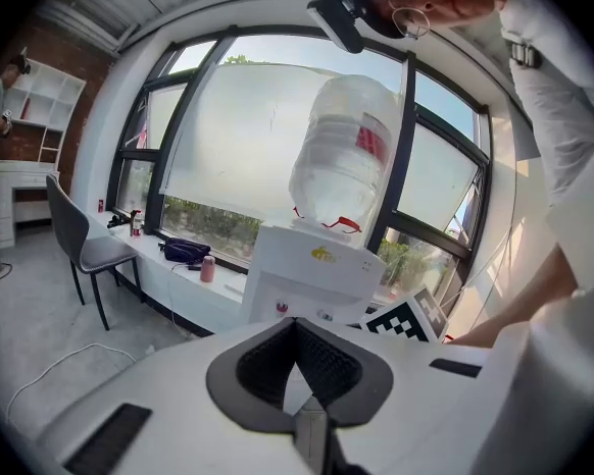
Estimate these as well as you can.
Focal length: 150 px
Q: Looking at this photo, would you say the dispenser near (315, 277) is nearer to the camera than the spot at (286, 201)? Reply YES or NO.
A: YES.
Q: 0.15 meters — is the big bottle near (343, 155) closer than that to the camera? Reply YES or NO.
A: NO.
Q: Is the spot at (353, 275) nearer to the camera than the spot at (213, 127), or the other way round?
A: The spot at (353, 275).
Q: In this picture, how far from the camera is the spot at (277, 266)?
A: Maybe 0.318 meters.
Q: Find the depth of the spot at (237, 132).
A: It's 0.950 meters away.
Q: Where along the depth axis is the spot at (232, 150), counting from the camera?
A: Somewhere near 0.971 meters.
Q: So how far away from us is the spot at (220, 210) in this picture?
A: Around 1.057 meters.
